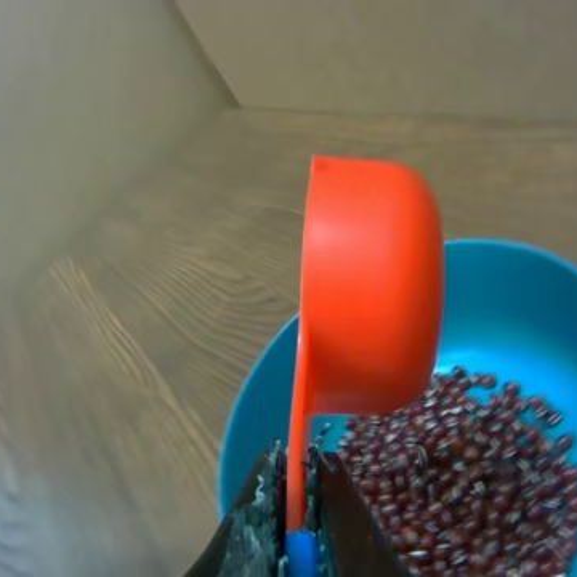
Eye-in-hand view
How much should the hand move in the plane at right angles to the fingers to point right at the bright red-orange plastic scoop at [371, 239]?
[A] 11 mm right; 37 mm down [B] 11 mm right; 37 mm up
[B]
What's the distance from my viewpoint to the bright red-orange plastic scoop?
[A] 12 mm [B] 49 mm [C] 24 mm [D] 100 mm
[D]
